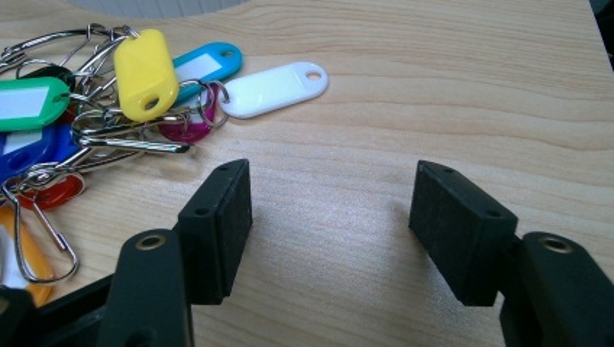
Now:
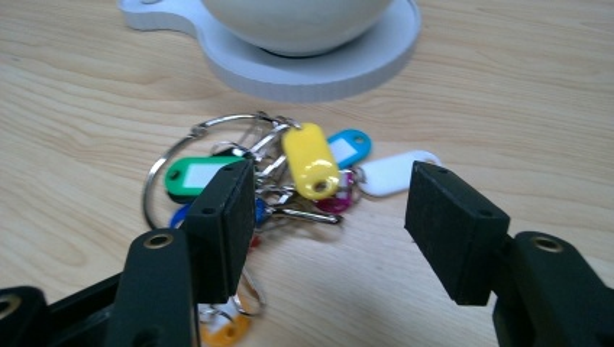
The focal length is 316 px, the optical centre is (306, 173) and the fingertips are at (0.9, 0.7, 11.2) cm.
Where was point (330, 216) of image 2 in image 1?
[177, 144]
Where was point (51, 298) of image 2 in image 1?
out of view
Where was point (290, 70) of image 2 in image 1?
out of view
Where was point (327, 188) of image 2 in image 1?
[159, 105]
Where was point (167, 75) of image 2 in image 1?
out of view
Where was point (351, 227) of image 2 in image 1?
[207, 158]
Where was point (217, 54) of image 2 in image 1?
out of view
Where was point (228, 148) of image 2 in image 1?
[41, 68]
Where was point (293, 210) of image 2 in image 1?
[121, 139]
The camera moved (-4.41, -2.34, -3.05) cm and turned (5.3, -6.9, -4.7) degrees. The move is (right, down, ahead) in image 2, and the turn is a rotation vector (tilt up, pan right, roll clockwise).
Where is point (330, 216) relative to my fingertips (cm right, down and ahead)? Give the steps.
Same point in image 1: (177, 144)
Lens distortion: small
With the camera's turn undone = (177, 144) rotated by (-5.3, 6.9, 4.7) degrees = (222, 165)
Disparity in x = 222 - 330 = -108 px
Pixels from centre = 222 - 306 = -84 px
Depth = (focal length · move right - pixels from centre · move ahead) / disparity = (316 · (-4.41) - (-84) · (-3.05)) / (-108) = (-1393.56 - 256.2) / (-108) = -1649.76 / (-108) = 15.3 cm
Right of the camera = (x - centre x) · depth / focal length = (330 - 306) · 15.3 / 316 = 1.2 cm
Down from the camera = (y - centre y) · depth / focal length = (216 - 173) · 15.3 / 316 = 2.1 cm
From the fingertips = (right, down, depth) - fingertips = (1.2, 2.1, 15.3) - (0.9, 0.7, 11.2) = (0.3, 1.4, 4.1) cm
Would closing now pinch that exact spot? no
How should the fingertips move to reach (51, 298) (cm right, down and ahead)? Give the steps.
Same point in image 1: out of view, so can't triangulate
Estimated depth ≈ 14.1 cm
Right of the camera ≈ -11.5 cm
Down from the camera ≈ 5.7 cm
From the fingertips = (right, down, depth) - fingertips = (-11.5, 5.7, 14.1) - (0.9, 0.7, 11.2) = (-12.4, 5.0, 2.9) cm
Would closing now pinch that exact spot? no
